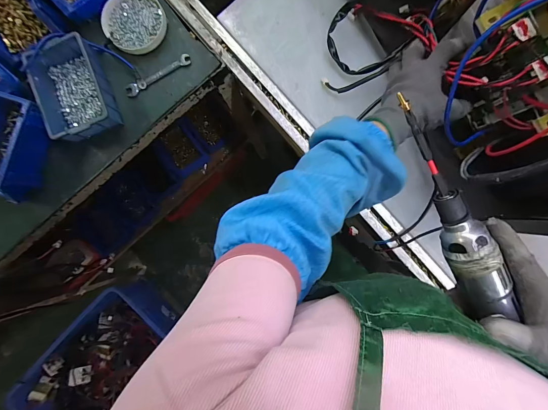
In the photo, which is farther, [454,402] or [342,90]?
[342,90]

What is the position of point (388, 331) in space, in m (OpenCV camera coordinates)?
(0.073, 0.080, 0.184)

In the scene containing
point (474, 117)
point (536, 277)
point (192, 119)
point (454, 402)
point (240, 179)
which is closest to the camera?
point (454, 402)

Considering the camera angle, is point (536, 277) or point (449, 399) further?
point (536, 277)

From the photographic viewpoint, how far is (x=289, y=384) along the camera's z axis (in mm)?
153

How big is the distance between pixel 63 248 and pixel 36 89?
1.806 ft

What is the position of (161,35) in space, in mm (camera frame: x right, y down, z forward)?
(-192, -290, 490)

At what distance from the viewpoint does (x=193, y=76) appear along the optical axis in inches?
19.40

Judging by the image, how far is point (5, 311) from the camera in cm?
66.3

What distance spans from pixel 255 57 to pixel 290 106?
108 mm

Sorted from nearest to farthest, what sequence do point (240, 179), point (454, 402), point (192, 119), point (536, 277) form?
1. point (454, 402)
2. point (536, 277)
3. point (192, 119)
4. point (240, 179)

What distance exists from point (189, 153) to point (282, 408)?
83.4 cm

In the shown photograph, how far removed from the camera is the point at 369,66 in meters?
0.475

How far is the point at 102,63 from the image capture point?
1.622 ft

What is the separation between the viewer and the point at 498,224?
248mm

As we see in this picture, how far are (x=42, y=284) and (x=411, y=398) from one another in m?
0.911

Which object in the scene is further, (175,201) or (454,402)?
(175,201)

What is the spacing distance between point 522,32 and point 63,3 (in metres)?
0.635

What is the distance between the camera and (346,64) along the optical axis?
48.1 centimetres

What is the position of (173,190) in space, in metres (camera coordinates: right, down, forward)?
(-0.313, -0.047, 0.907)

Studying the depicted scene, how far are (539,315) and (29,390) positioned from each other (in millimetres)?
1549

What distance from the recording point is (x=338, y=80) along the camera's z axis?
1.605ft

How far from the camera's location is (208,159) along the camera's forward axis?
0.867 meters
